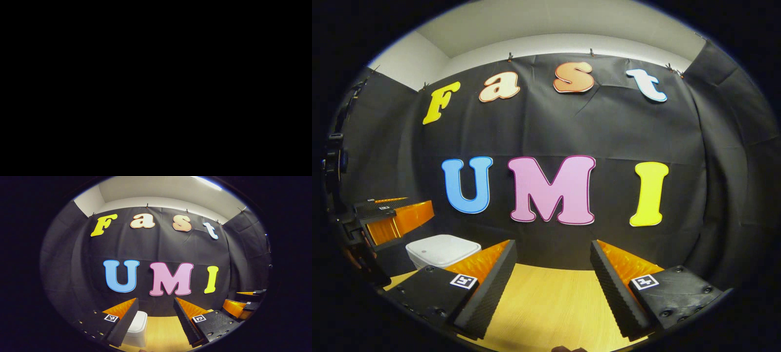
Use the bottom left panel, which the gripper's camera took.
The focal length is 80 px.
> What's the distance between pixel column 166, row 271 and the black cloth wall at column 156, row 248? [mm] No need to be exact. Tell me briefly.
roughly 213 mm
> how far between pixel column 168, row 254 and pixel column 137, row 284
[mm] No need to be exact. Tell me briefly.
About 370 mm, straight-line.
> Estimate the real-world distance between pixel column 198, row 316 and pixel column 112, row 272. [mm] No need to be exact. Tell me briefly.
The distance is about 677 mm.
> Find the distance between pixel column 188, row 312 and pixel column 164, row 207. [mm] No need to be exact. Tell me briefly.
About 1038 mm, straight-line.
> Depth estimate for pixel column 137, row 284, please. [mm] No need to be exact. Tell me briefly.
Maybe 606 mm.
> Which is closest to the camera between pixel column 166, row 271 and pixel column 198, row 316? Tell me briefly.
Pixel column 198, row 316, I think.
